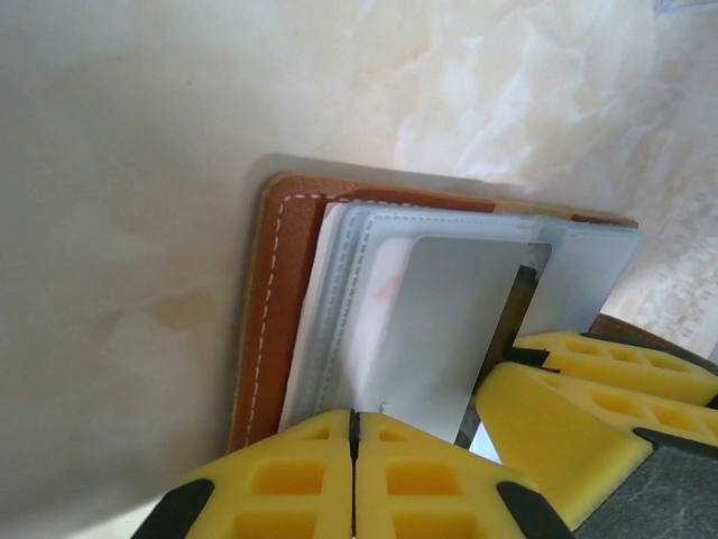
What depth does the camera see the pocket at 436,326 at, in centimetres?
9.7 centimetres.
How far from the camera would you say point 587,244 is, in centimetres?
12.3 centimetres.
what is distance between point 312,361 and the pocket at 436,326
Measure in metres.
0.031 metres.
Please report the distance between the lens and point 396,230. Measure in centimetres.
7.7 centimetres.
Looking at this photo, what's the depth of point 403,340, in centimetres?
9.2 centimetres.
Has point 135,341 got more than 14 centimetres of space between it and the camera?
Nope.
